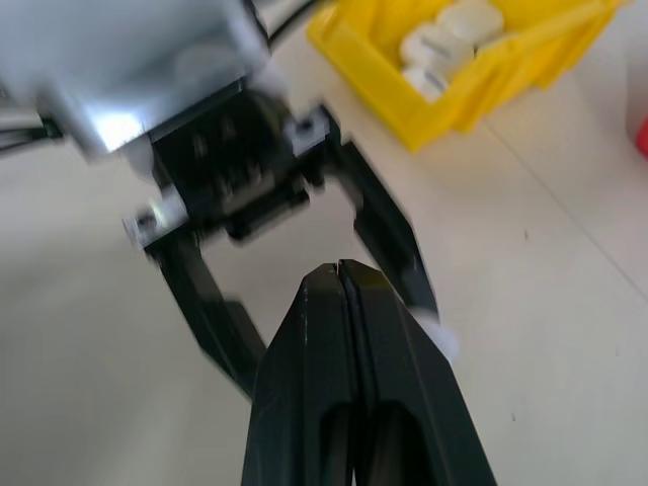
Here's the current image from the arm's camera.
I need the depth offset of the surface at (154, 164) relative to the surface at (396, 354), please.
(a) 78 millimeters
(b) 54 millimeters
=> (b)
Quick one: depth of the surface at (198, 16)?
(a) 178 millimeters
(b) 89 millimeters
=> (b)
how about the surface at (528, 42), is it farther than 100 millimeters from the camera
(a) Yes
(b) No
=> (a)
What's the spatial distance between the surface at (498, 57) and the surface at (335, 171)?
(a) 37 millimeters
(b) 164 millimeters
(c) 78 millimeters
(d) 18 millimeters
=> (b)
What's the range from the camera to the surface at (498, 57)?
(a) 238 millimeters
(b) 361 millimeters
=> (a)
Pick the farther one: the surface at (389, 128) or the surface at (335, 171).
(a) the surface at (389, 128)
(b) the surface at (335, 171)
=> (a)
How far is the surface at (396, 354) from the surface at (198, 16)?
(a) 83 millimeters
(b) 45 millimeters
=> (a)
